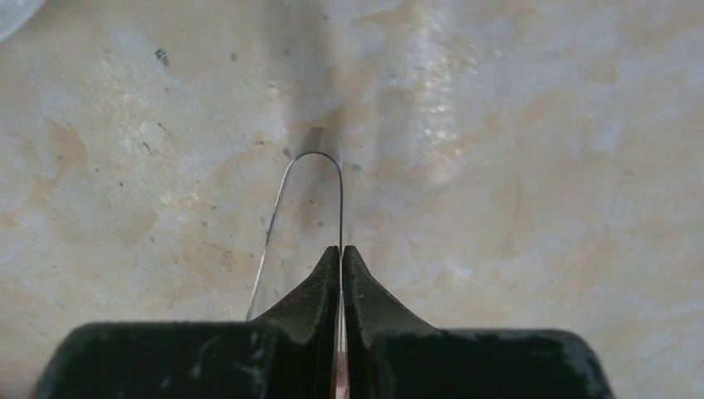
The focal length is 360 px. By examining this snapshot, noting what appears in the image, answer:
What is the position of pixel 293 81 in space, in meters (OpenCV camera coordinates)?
(-0.022, -0.045, 0.135)

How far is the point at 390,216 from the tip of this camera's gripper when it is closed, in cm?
3.1

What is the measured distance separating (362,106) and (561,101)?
0.261 ft

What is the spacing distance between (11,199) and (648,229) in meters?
0.295

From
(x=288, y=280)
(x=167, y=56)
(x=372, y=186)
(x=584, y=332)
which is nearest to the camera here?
(x=167, y=56)

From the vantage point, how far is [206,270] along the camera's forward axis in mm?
178

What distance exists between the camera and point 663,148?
0.153 metres

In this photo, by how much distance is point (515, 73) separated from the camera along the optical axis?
136 mm

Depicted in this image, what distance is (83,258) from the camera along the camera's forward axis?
6.75 inches

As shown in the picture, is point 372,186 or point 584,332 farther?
point 584,332

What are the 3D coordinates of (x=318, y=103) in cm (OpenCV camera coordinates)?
(-1.3, -3.8, 13.9)

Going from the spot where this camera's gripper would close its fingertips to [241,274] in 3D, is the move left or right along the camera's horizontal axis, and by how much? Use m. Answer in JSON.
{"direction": "left", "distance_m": 0.052}

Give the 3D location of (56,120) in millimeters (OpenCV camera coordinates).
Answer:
(-116, -32, 139)

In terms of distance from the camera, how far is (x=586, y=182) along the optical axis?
16.0 centimetres

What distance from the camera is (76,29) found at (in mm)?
124

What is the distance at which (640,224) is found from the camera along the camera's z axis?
0.173 metres

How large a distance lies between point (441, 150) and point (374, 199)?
0.117 ft

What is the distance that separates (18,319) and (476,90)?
25.5 cm

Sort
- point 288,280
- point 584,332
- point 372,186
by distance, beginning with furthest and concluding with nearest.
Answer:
point 584,332, point 288,280, point 372,186

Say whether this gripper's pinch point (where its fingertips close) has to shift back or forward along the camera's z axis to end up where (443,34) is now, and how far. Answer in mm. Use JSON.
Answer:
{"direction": "back", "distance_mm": 20}

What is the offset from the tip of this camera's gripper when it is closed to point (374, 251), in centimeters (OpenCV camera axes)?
(1.5, 0.4, 2.6)

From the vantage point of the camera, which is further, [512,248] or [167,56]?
[512,248]

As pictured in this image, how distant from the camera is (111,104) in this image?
0.136 m

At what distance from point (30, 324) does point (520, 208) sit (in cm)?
26.0

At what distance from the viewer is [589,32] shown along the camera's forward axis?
130 millimetres

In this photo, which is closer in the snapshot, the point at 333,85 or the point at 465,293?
the point at 333,85

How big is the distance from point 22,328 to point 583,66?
29.9 centimetres
